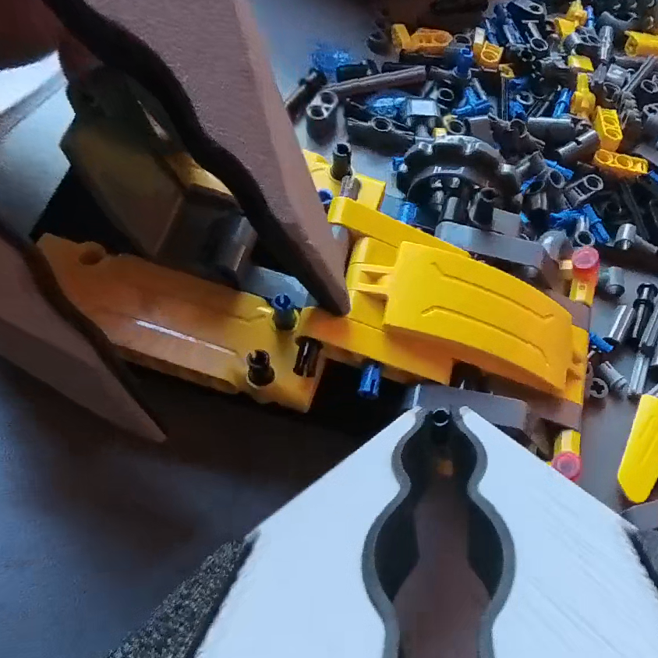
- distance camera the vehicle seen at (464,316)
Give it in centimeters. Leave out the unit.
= 15.4
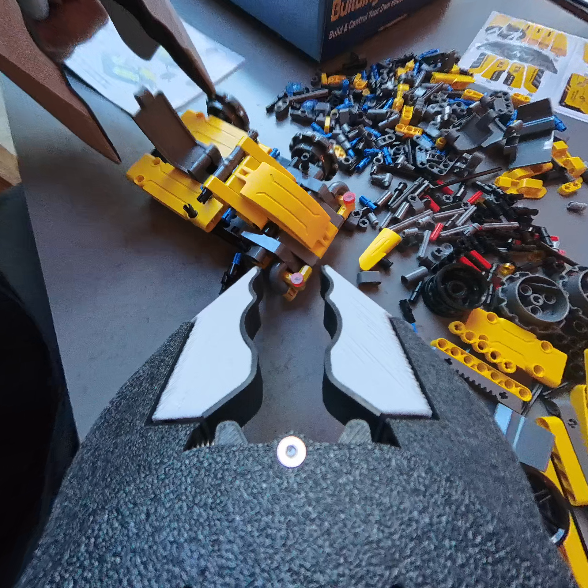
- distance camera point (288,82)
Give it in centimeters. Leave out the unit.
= 24.2
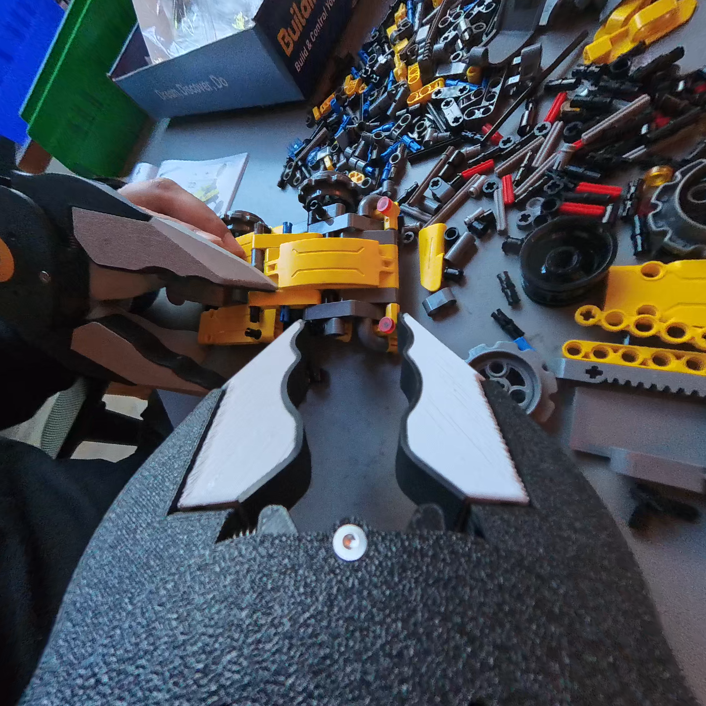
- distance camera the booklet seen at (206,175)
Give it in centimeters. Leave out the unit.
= 32.0
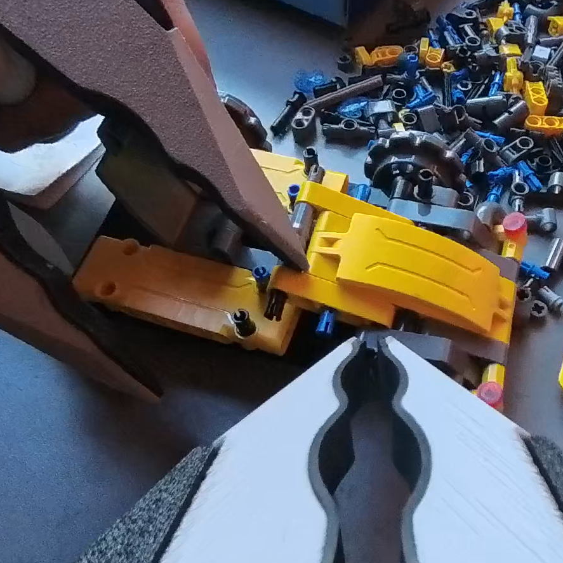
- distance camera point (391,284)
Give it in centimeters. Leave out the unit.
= 15.0
